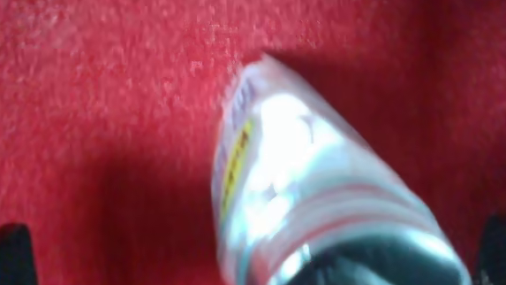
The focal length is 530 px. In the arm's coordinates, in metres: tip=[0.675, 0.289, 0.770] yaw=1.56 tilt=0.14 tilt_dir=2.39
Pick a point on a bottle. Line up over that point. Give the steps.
Bottle: at (330, 247)
Where the gripper would land: (243, 189)
Offset right in the image ≈ 0.003 m
Offset up in the image ≈ 0.030 m, after correcting for the viewing angle (in raw pixels, the point is below the landing spot)
Image right, in the arm's axes = (cos(yaw), sin(yaw)) = (cos(1.56), sin(1.56)) = (0.011, 1.000)
Image up, in the arm's axes = (-sin(yaw), cos(yaw)) = (-1.000, 0.011)
Move = offset right · image right + offset up · image up = 0.003 · (0.011, 1.000) + 0.030 · (-1.000, 0.011) = (-0.030, 0.003) m
New position = tip + move = (0.675, 0.289) + (-0.030, 0.003) = (0.645, 0.292) m
Distance to move = √((-0.030)² + 0.003²) = 0.030 m
Lined up to begin with (within 0.02 m)? 0.030 ≥ 0.02, so no
